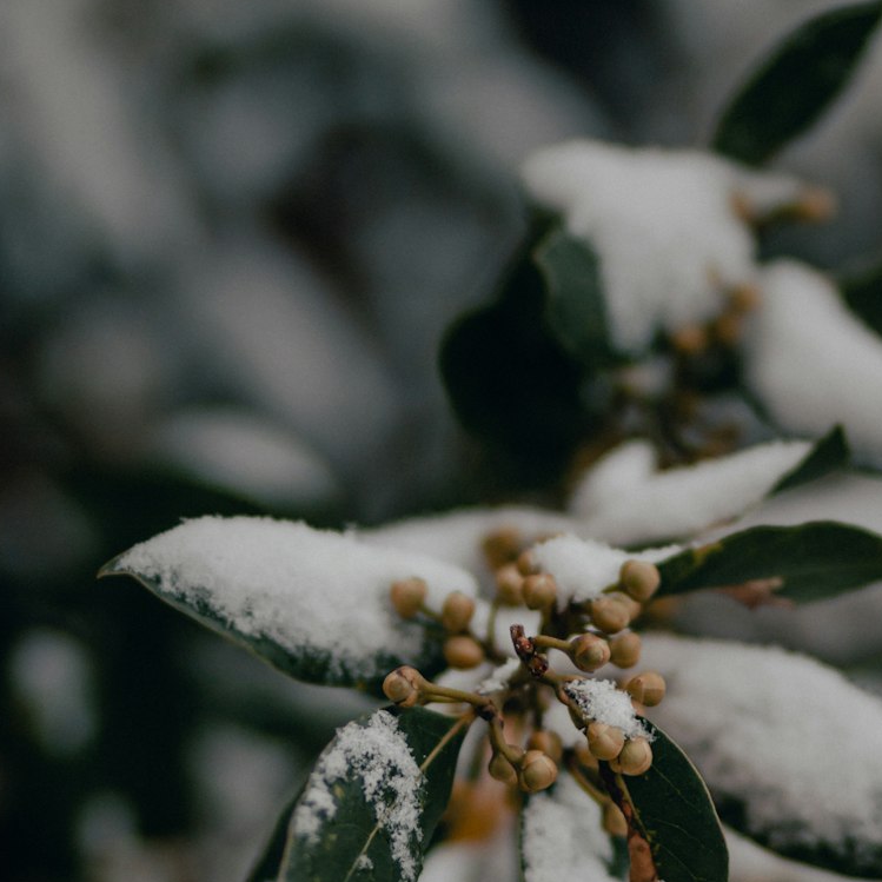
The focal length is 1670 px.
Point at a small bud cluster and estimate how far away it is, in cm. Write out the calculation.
Pixel: (555, 634)
Opposite edges: (404, 577), (650, 764)
Span in the image = sqrt((650 - 404)^2 + (764 - 577)^2) = 309 px
Physical span ≈ 4.9 cm
Depth = focal length * physical span / span in the image = 1670 * 4.9 / 309 = 26.5 cm
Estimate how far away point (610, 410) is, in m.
0.363
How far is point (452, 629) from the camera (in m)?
0.280
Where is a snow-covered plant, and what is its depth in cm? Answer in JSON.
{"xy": [599, 591], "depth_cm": 27.2}
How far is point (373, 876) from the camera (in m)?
0.237
